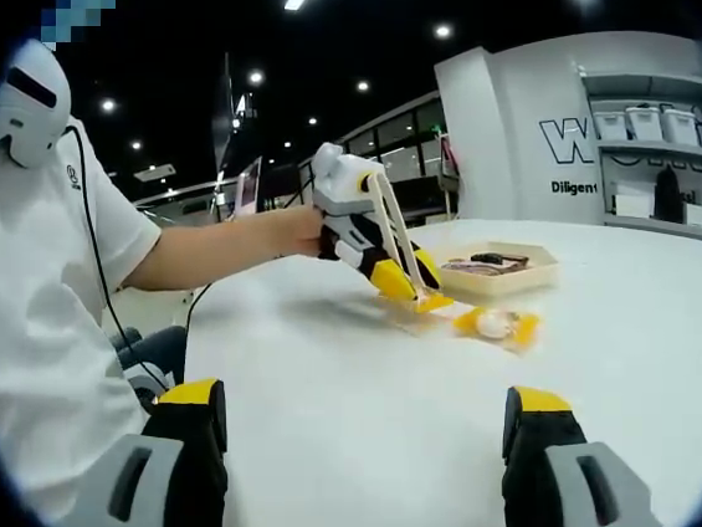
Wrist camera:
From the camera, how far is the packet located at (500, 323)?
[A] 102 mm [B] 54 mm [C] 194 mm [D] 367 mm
C
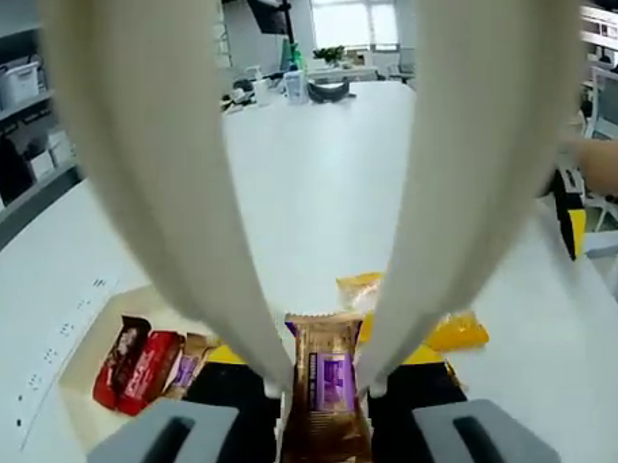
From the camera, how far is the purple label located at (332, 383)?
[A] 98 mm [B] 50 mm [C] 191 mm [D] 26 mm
A
